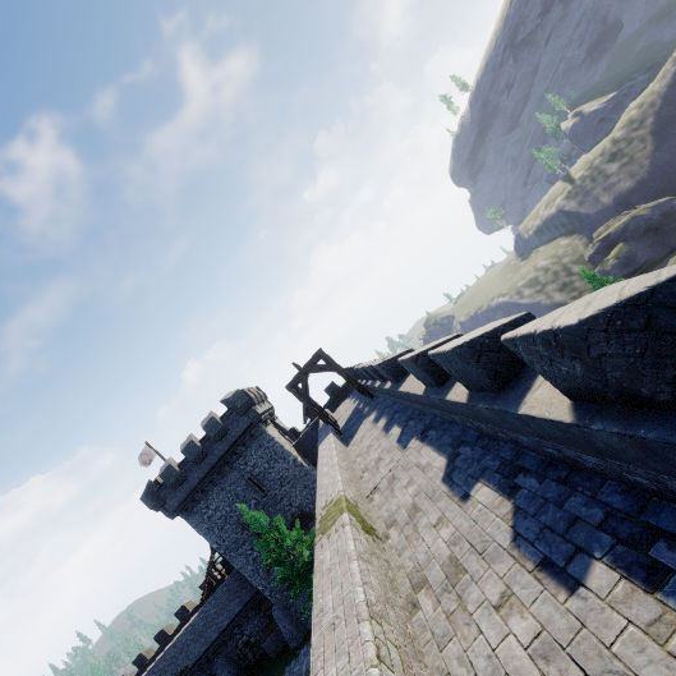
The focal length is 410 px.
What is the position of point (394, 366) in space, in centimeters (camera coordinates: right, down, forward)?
(190, 101, 1411)

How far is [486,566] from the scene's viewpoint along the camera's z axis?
5.29 metres

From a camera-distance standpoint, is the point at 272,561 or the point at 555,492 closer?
the point at 555,492

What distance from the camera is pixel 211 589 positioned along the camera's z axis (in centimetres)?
3862

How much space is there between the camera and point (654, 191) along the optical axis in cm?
8152

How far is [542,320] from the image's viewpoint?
4.19 m

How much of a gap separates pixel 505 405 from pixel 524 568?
1965 mm

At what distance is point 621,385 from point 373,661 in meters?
3.42

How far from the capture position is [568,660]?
3.56 meters

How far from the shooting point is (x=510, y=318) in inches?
248

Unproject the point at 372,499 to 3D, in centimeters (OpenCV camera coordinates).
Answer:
(91, 438, 1097)

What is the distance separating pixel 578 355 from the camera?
11.6 ft

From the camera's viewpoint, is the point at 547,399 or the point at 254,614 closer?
the point at 547,399

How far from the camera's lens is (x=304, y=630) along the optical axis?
31.6 metres

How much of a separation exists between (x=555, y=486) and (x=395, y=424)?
9.63m

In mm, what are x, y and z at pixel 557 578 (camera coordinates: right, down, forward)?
(2271, 2508, 4296)

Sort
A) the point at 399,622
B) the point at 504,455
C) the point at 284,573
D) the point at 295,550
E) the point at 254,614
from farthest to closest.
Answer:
the point at 254,614, the point at 295,550, the point at 284,573, the point at 504,455, the point at 399,622

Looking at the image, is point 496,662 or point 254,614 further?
point 254,614

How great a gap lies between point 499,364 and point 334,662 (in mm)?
4352

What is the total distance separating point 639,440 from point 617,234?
91534mm

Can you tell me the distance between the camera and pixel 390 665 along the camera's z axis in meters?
4.06

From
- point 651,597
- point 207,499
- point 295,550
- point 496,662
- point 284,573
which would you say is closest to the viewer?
point 651,597

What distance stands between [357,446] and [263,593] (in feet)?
74.2
